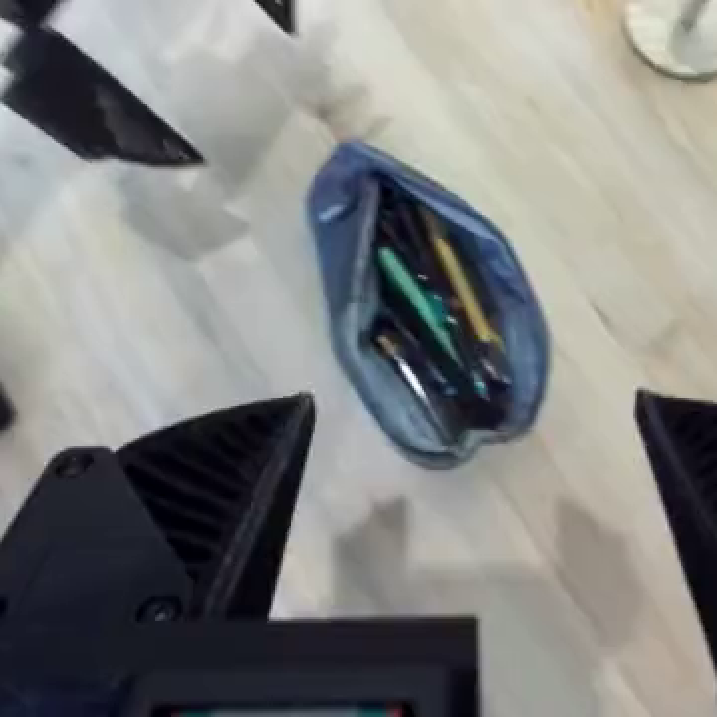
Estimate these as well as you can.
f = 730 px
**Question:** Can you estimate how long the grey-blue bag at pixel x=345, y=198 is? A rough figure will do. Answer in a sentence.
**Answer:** It's about 218 millimeters long.

